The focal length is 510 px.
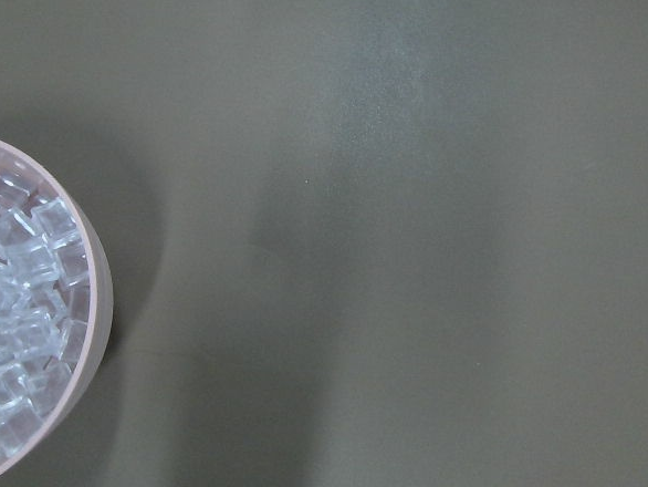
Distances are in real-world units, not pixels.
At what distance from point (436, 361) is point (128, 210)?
0.244m

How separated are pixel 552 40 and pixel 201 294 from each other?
0.325 metres

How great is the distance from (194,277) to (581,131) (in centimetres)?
30.2

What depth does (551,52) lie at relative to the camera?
15.32 inches

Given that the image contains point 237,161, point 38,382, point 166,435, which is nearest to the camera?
point 38,382

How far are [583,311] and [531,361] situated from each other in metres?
0.051

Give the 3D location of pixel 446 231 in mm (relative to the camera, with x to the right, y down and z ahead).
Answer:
(87, -8, 368)

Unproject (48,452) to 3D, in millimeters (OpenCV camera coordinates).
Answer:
(-188, 142, 346)

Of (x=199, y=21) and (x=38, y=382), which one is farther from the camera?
(x=199, y=21)

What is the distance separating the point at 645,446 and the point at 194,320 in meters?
0.317

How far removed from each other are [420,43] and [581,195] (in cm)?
16.4

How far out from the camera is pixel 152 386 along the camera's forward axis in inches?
13.87

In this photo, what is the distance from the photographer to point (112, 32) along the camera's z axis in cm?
39.4

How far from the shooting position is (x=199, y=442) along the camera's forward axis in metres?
0.346

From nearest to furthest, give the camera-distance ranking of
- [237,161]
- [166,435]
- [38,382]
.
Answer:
[38,382]
[166,435]
[237,161]

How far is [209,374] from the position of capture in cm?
35.3

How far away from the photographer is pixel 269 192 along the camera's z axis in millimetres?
373

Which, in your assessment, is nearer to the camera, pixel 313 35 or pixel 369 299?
pixel 369 299

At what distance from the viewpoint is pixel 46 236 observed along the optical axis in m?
0.302

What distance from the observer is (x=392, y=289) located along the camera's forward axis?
0.362 metres

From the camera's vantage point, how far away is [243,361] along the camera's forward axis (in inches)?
13.96

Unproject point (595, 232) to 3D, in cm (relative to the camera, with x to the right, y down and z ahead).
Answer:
(19.3, -0.8, 36.7)

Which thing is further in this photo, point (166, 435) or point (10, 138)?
point (10, 138)
